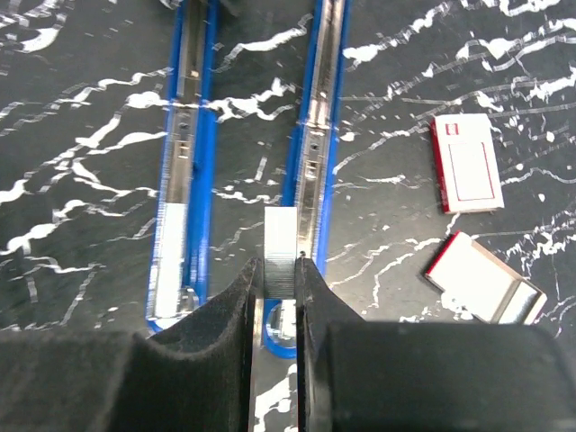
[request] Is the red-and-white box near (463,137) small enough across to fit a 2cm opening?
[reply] No.
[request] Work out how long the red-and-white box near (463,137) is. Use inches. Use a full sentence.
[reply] At its longest, the red-and-white box near (463,137) measures roughly 2.8in.
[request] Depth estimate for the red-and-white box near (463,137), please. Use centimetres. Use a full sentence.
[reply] The red-and-white box near (463,137) is at a depth of 27.3cm.
